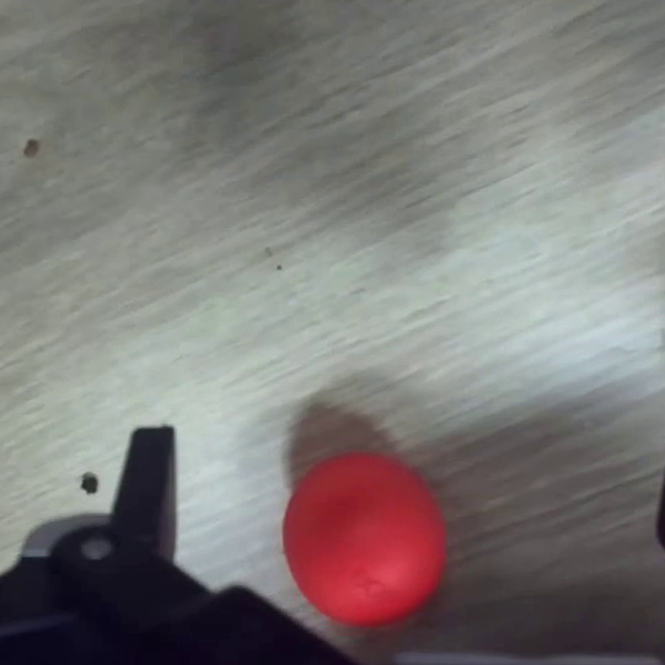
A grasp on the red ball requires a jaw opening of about 3.8 centimetres.
